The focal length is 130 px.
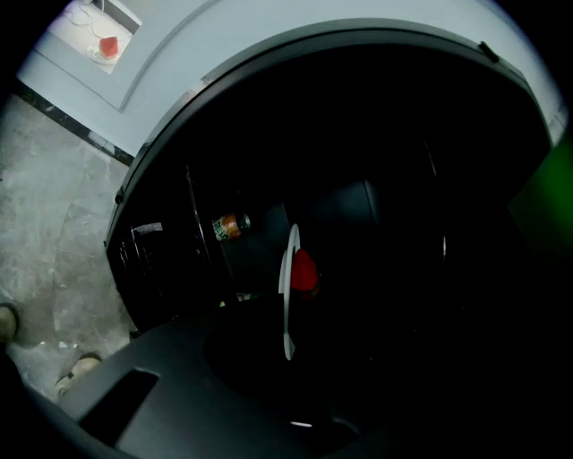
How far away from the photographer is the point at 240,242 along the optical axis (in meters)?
0.331

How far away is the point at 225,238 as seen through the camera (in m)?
0.298

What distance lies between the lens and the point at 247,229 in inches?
12.21

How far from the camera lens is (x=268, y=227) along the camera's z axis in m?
0.293

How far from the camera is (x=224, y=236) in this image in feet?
0.956

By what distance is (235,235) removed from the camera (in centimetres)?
28.7

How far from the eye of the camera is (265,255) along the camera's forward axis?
310mm

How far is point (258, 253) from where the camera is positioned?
315mm
